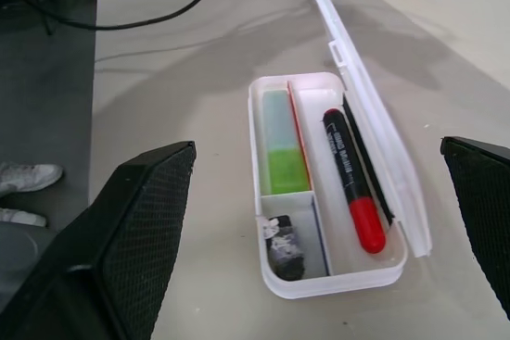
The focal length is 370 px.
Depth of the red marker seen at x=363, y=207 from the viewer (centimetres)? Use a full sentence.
In camera coordinates, the red marker seen at x=363, y=207 has a depth of 23.1 cm.
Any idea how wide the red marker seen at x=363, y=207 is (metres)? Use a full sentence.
The estimated width of the red marker seen at x=363, y=207 is 0.016 m.
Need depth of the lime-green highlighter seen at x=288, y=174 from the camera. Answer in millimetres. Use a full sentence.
From where the picture was taken, the lime-green highlighter seen at x=288, y=174 is about 260 mm away.
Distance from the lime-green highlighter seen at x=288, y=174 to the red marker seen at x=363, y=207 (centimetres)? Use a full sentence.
The Euclidean distance from the red marker seen at x=363, y=207 to the lime-green highlighter seen at x=288, y=174 measures 5.7 cm.
